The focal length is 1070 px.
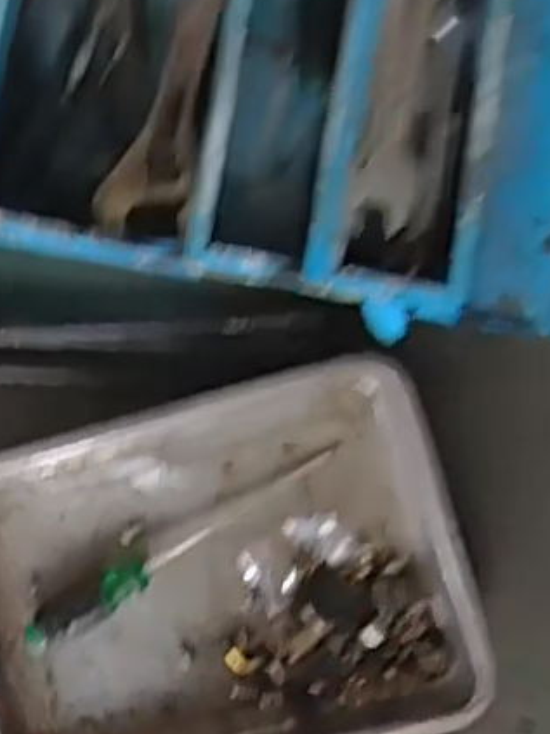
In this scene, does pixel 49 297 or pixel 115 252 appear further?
pixel 49 297

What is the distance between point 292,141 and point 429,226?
0.14m

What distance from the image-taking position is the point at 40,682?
88.4 cm

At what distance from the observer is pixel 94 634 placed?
89.1 centimetres

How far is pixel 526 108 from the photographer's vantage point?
78.1cm

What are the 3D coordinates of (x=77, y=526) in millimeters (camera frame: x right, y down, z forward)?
(-161, 128, 874)

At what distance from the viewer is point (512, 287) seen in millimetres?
774

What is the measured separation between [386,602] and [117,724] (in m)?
0.24

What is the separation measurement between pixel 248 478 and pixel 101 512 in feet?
0.40

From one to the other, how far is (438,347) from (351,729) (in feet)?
1.02

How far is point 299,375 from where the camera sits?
0.88 m

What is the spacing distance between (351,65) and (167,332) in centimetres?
27.3

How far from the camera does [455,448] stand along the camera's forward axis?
2.898 feet

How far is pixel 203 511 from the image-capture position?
0.88m

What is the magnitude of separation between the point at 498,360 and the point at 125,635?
1.212ft

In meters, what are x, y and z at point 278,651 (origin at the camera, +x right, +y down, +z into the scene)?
(0.000, 0.226, 0.891)

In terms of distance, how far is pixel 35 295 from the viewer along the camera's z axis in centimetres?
88.5

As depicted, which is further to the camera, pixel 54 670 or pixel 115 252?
pixel 54 670

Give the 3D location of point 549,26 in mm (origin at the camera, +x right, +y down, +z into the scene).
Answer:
(198, -248, 781)

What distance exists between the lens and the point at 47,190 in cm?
86.2
